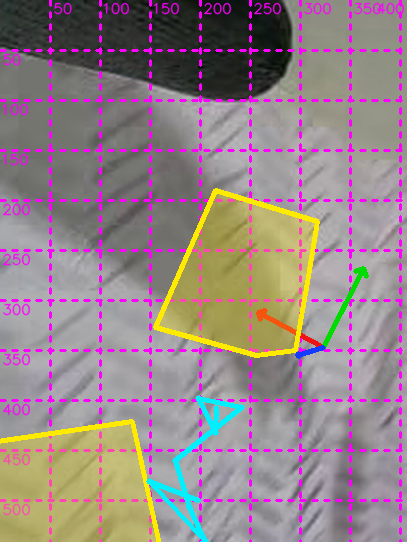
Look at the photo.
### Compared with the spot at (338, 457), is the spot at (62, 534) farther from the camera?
No.

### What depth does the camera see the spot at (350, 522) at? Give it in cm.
Approx. 45.4cm.

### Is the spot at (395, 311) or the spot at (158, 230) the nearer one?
The spot at (158, 230).

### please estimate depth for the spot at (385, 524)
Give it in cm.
Approx. 47.3cm.

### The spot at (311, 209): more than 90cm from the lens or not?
No.

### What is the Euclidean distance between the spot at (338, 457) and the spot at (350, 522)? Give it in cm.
Approx. 3.8cm.

